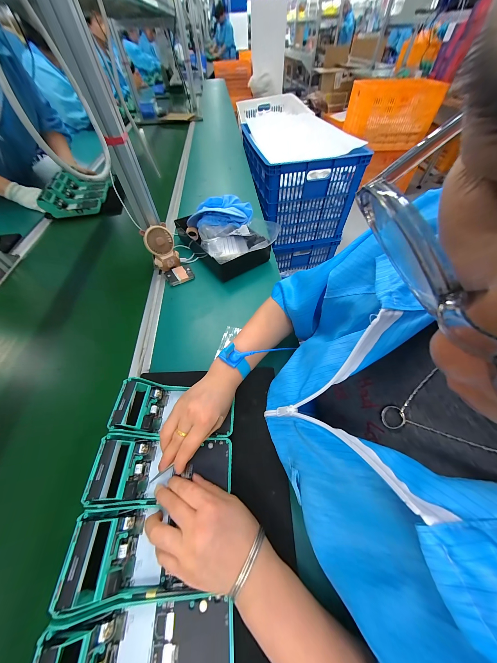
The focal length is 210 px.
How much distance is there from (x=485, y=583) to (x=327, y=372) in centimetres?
14.2

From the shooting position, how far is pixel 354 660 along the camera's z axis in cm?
17.2

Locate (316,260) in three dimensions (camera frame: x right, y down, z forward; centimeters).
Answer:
(41.1, -42.8, 126.4)

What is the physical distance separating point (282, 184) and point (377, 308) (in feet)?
3.013

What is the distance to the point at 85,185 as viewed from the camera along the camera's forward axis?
82.1cm

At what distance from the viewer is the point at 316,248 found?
1.210 meters

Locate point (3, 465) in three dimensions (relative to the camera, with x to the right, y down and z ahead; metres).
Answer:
(-0.603, 0.331, 0.519)

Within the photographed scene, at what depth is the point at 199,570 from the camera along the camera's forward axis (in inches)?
8.12

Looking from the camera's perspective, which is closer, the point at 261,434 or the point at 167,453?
the point at 167,453

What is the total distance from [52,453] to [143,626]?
1.834ft

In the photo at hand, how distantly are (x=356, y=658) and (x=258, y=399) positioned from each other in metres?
0.254

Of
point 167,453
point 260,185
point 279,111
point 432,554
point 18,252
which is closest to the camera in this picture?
point 432,554

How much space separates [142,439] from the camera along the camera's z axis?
0.299 m

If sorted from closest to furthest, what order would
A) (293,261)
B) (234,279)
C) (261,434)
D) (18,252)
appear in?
(261,434) → (234,279) → (18,252) → (293,261)

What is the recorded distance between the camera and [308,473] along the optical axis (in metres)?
0.214

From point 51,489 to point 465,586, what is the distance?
0.807 meters

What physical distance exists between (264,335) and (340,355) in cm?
16.3

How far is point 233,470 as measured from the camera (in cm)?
29.4

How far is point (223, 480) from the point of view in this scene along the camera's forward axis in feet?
0.938

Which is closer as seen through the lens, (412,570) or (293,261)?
(412,570)

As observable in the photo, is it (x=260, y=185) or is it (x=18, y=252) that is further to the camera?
(x=260, y=185)

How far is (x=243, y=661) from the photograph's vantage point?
0.217 meters

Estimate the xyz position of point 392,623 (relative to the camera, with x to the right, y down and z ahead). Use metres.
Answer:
(0.090, 0.183, 0.132)
